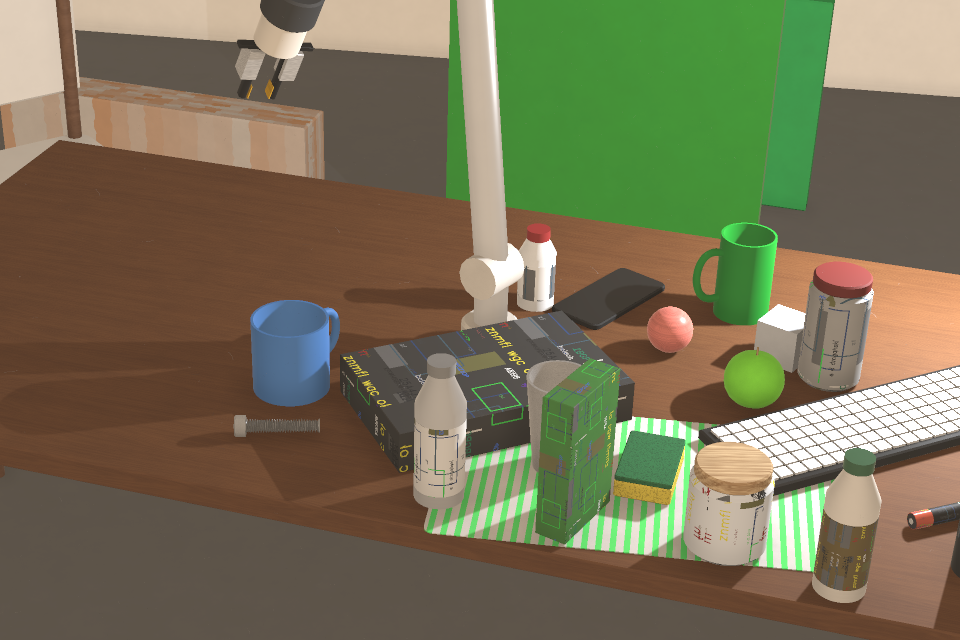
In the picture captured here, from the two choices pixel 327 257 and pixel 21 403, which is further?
pixel 327 257

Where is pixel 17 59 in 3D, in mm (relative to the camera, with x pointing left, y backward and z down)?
(891, -3257, -502)

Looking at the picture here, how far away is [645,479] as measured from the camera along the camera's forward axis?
5.901 ft

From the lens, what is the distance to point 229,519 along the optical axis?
120.30 inches

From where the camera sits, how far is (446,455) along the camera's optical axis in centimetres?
175.4

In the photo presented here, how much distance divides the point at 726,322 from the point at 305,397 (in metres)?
0.564

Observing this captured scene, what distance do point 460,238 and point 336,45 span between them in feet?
9.721

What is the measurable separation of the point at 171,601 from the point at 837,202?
7.230 ft

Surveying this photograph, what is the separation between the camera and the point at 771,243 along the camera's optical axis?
83.30 inches

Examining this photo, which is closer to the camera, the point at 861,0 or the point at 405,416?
the point at 405,416

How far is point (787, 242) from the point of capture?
13.507 feet

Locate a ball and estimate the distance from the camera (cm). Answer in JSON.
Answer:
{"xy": [670, 329], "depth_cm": 205.7}

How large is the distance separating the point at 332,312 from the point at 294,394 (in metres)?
0.116

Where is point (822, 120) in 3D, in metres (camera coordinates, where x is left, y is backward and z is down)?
(-0.975, -4.813, -0.568)

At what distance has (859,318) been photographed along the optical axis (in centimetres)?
197.1

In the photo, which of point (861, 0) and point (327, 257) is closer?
point (327, 257)

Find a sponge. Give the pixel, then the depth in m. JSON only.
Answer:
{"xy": [649, 467], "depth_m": 1.819}

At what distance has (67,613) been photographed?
2.812 metres

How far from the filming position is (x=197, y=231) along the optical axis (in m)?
2.349
